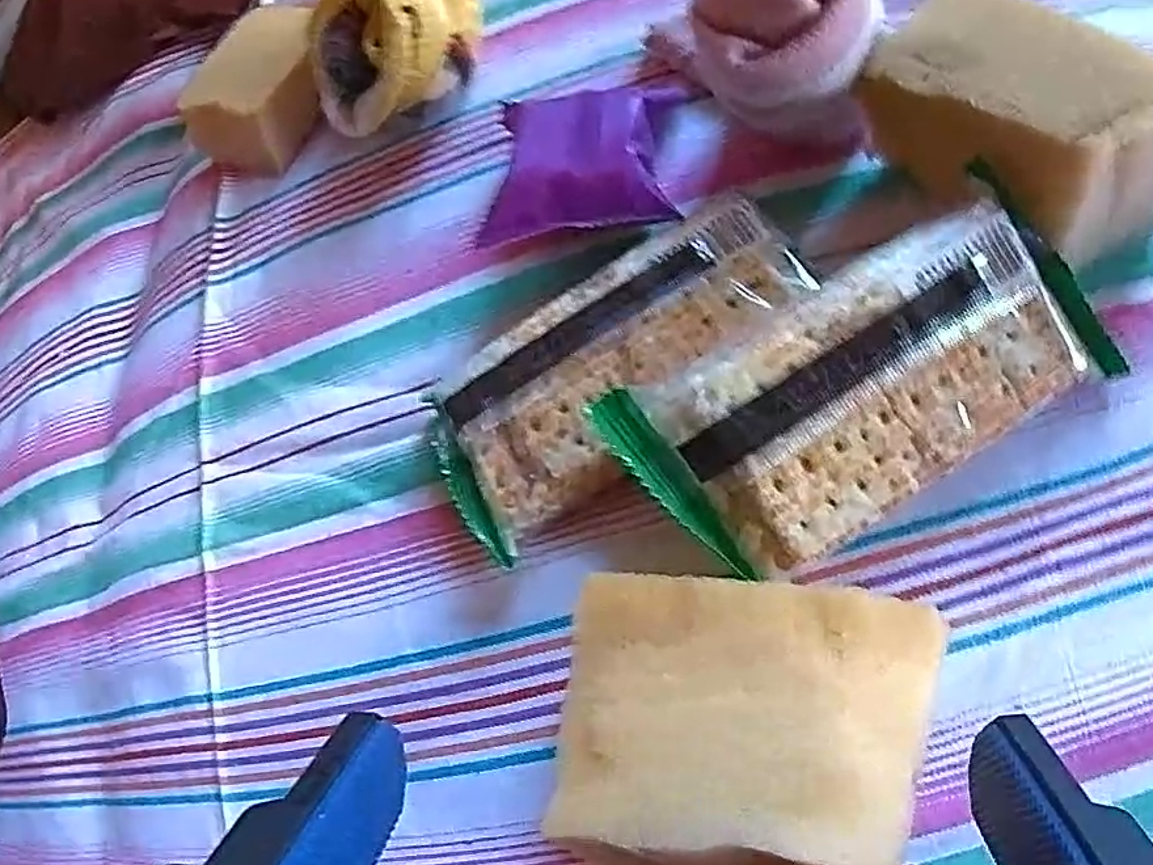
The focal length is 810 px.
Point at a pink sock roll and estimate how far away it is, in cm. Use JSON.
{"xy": [788, 0], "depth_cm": 14.9}
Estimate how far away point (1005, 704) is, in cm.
16.4
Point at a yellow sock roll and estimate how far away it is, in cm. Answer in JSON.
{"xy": [400, 33], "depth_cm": 20.3}
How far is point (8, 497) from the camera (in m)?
0.264
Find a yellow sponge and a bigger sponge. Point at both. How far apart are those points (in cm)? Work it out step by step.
Yellow sponge: at (742, 734), depth ≈ 13.6 cm
Bigger sponge: at (1030, 118), depth ≈ 14.9 cm
Offset in the image plane ≈ 14.0 cm
Depth offset = 14.9 - 13.6 = 1.3 cm
Total distance = √(offset in the image plane² + depth offset²) = √(14.0² + 1.3²) = 14.1 cm
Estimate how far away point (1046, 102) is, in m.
0.149
